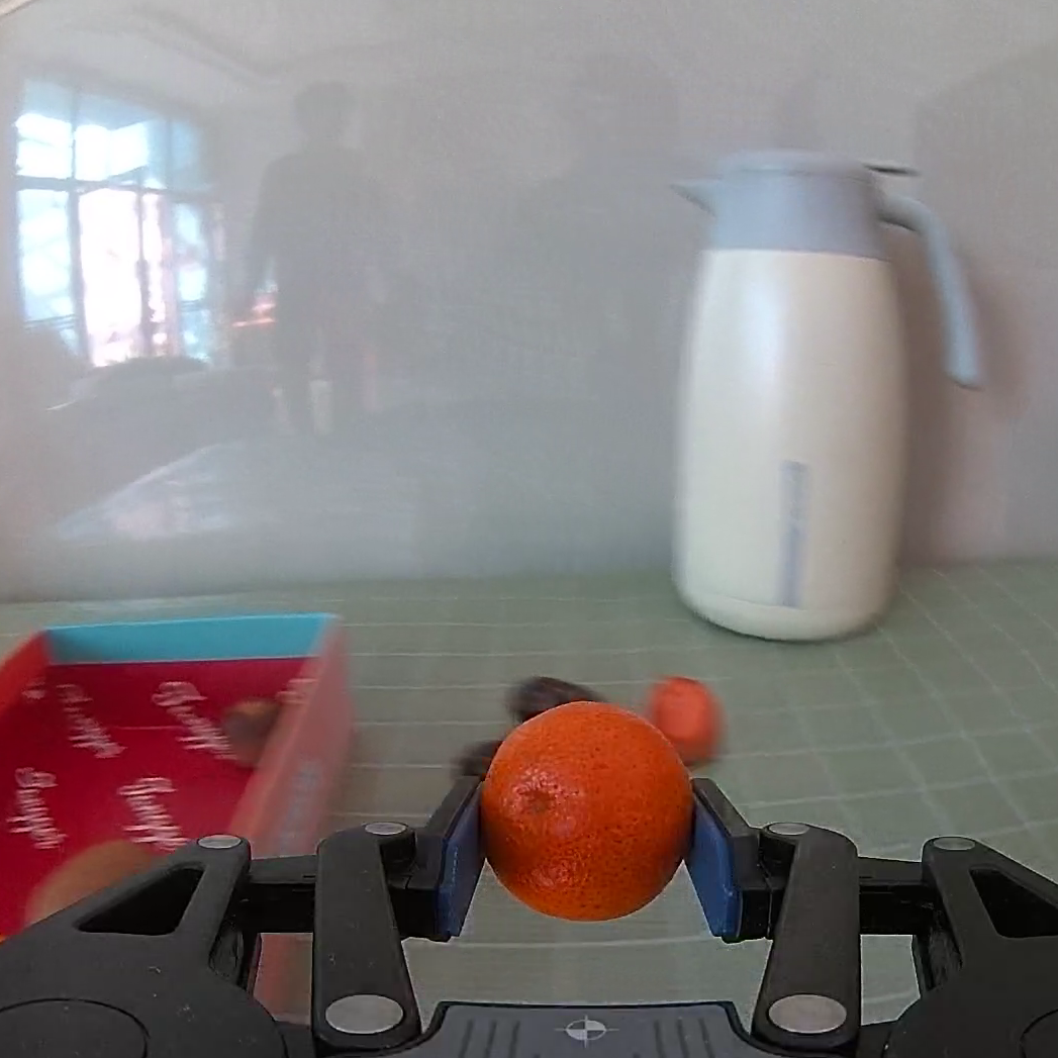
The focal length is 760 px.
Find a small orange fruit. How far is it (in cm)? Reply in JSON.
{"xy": [584, 793], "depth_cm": 11.8}
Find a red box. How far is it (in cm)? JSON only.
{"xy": [90, 739], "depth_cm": 31.3}
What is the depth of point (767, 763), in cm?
30.5
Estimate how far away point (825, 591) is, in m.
0.383
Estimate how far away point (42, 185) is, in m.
0.399
